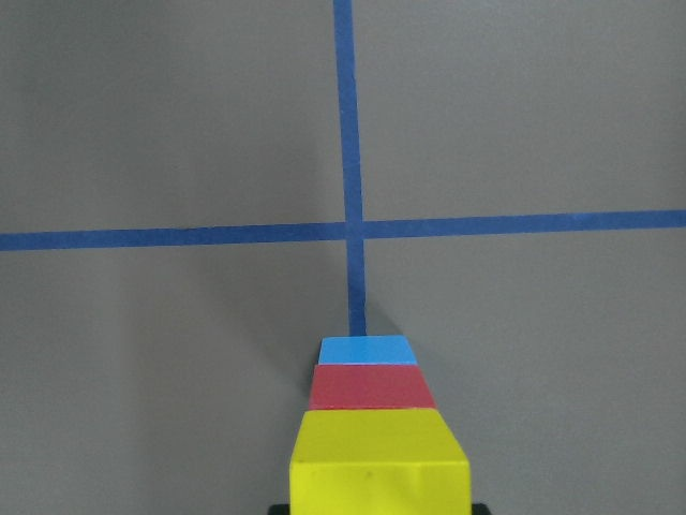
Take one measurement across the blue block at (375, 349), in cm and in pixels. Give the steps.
Physical size ~ 4.7 cm
Edge pixels: (321, 349), (411, 349)
Size in pixels = 411 - 321 = 90 px
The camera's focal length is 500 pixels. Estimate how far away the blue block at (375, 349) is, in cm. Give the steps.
Distance from the camera = focal length * physical size / size in pixels = 500 * 4.7 / 90 = 26.1 cm
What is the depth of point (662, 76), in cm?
27.1
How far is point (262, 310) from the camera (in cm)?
28.8
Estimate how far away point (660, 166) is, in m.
0.277
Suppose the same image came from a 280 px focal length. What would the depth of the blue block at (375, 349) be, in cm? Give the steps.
Distance from the camera = focal length * physical size / size in pixels = 280 * 4.7 / 90 = 14.6 cm
